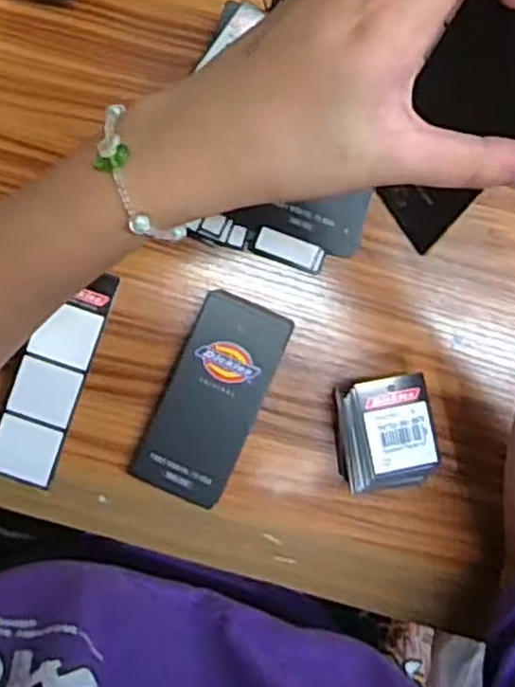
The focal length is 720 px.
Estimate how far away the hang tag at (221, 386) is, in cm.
40.2
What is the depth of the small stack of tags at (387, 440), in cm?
39.6
